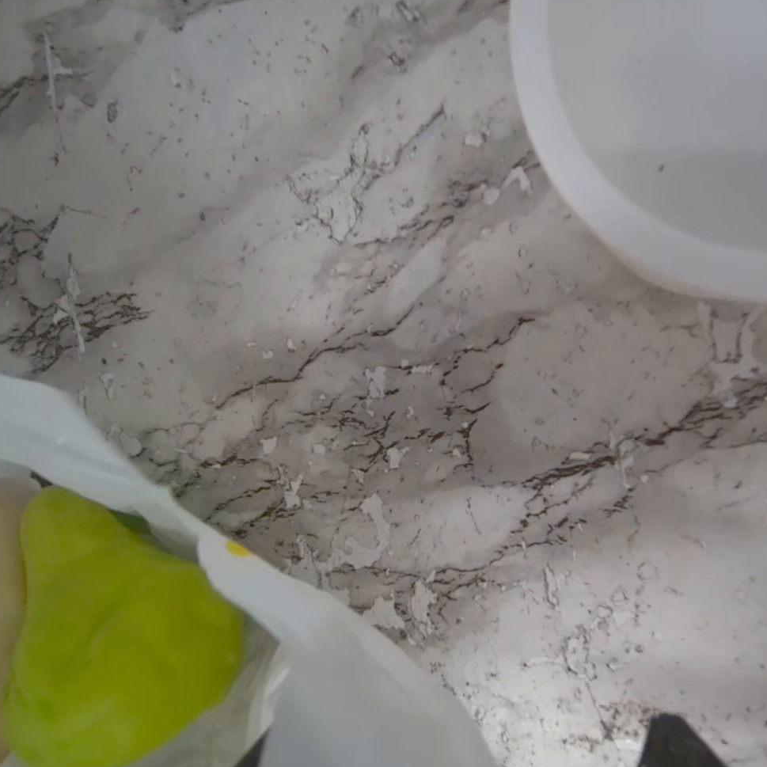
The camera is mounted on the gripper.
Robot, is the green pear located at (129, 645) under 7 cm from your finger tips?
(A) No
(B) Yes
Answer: A
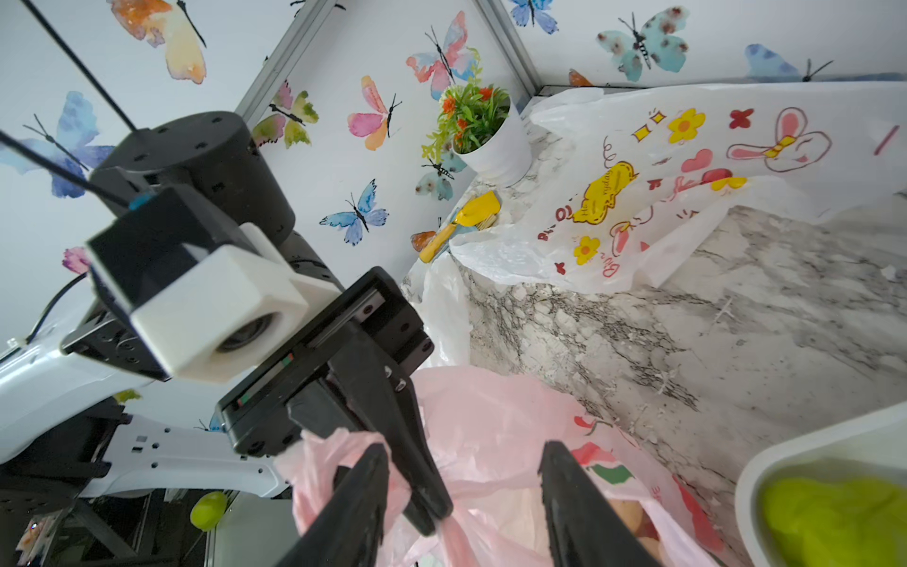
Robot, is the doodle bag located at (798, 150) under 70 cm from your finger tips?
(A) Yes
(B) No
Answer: A
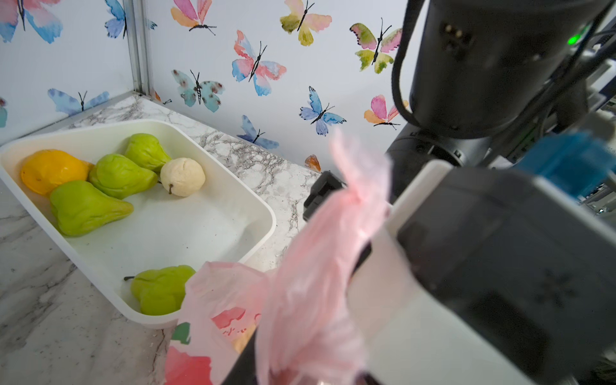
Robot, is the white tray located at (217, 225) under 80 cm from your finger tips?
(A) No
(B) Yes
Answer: B
